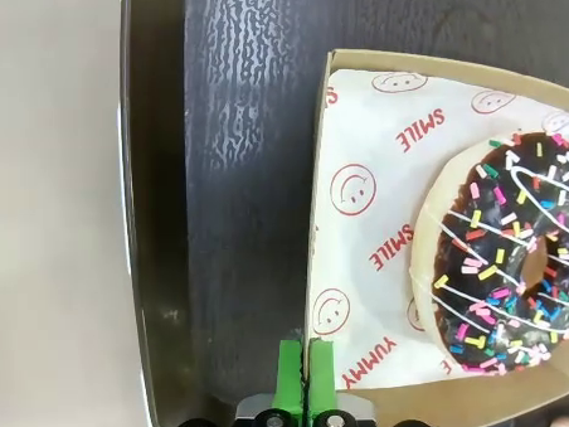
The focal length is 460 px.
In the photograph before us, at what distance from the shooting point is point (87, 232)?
1.296 feet

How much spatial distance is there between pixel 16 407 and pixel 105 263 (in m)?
0.233

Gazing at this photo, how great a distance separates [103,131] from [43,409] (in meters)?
0.325

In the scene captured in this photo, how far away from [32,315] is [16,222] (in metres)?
0.099

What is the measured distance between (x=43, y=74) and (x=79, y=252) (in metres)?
0.168

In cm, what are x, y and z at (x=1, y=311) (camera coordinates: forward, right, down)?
(40.8, -29.6, 9.9)

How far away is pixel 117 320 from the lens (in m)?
0.418

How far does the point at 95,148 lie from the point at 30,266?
0.452 ft

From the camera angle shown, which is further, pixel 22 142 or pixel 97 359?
pixel 97 359

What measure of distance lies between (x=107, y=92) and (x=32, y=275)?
194mm

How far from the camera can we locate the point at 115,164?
0.382 m

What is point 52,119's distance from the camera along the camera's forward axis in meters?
0.368

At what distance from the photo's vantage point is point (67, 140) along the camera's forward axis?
1.225 ft

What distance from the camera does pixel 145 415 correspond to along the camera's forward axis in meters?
0.448

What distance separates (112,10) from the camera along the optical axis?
1.146 ft

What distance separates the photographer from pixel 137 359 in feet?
1.412

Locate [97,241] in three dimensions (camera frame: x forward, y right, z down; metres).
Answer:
(0.398, -0.172, 0.024)

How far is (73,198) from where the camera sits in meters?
0.386

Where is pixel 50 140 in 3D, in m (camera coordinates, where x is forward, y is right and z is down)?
(0.372, -0.209, -0.068)

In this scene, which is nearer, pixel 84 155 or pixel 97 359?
pixel 84 155
